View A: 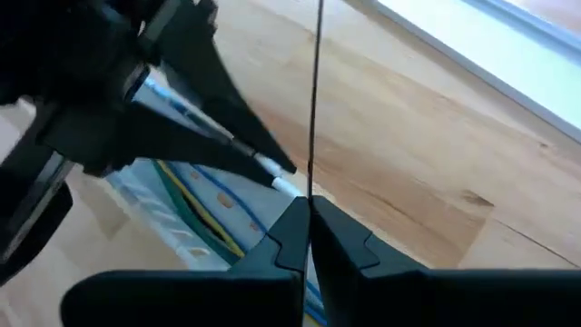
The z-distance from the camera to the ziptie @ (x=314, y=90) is twenty centimetres.
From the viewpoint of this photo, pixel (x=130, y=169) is twenty centimetres away.
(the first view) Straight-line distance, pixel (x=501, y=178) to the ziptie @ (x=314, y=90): twelve centimetres.
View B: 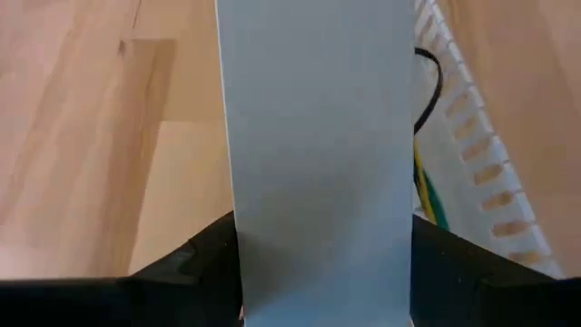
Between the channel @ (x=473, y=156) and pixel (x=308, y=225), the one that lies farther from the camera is the channel @ (x=473, y=156).
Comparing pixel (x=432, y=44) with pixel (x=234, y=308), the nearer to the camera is pixel (x=234, y=308).
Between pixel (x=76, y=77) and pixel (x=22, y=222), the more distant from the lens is pixel (x=76, y=77).
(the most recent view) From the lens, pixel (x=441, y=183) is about nineteen centimetres away.
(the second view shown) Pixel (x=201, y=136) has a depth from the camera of twenty centimetres.
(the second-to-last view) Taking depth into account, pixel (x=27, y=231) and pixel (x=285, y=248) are eleven centimetres apart.
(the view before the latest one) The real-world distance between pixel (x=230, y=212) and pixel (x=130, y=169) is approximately eight centimetres.
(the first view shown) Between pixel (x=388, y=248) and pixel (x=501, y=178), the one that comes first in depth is pixel (x=388, y=248).
